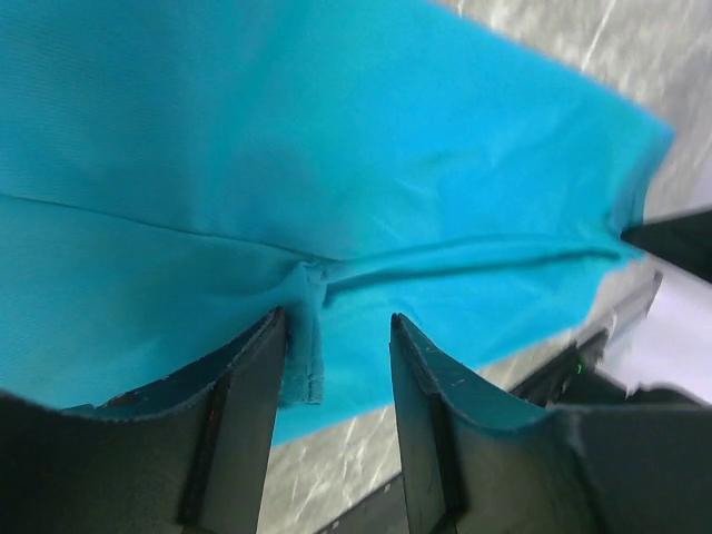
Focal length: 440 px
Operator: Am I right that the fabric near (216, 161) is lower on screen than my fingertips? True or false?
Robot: False
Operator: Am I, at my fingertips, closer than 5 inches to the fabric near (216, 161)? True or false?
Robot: True
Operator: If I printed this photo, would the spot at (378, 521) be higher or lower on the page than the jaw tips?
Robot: Lower
